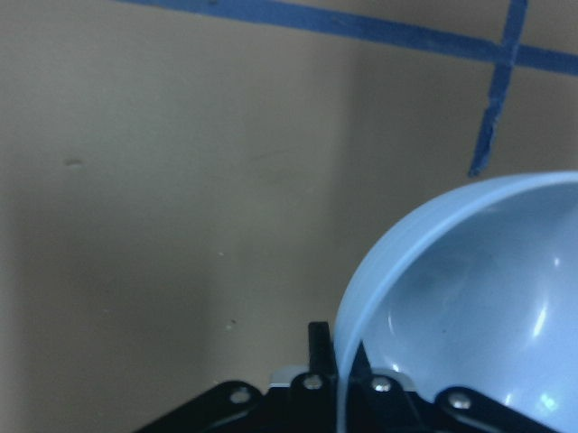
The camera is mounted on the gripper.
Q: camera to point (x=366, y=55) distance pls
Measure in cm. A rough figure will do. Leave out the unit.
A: 19
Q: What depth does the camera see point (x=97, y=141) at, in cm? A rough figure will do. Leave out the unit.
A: 18
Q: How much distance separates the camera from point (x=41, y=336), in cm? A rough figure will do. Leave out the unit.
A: 19
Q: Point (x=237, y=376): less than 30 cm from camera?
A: Yes.
